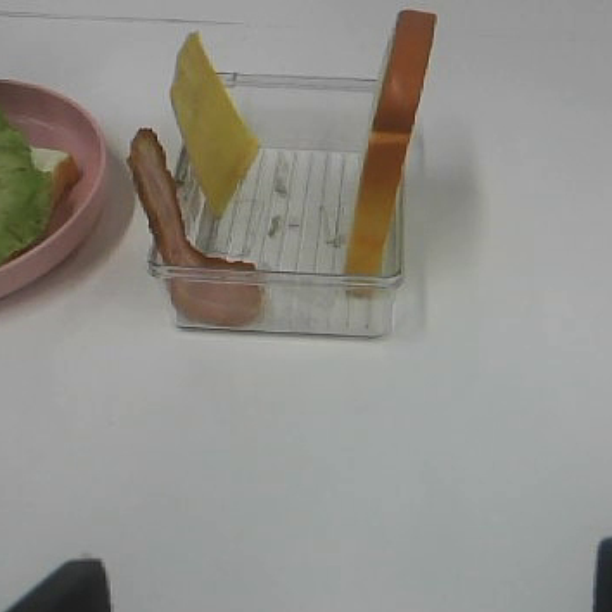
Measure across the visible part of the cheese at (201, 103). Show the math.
True size ≈ 8.5 cm
Edge pixels: (180, 54), (237, 183)
Size in pixels = sqrt((237 - 180)^2 + (183 - 54)^2) = 141 px
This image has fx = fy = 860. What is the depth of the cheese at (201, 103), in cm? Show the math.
Depth = focal length * true size / size in pixels = 860 * 8.5 / 141 = 51.8 cm
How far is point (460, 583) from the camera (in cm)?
38.1
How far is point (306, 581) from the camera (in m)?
0.382
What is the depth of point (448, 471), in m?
0.419
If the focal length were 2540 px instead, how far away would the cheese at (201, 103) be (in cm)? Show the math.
Depth = focal length * true size / size in pixels = 2540 * 8.5 / 141 = 153.1 cm
